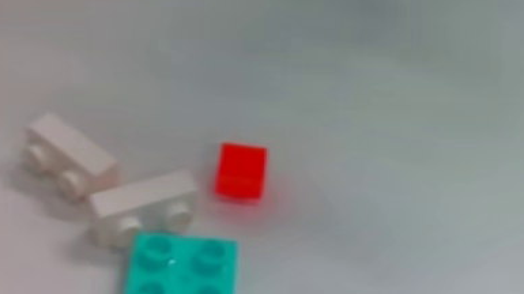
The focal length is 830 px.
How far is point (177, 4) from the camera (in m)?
0.350
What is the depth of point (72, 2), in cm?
33.9
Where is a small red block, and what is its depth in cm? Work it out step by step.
Pixel: (241, 165)
Opposite edges: (237, 199), (244, 145)
Apparent size = sqrt((244 - 237)^2 + (199 - 145)^2) = 54 px
Real size ≈ 1.8 cm
Distance from the camera = focal length * real size / apparent size = 830 * 1.8 / 54 = 27.7 cm
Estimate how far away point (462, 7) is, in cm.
38.8
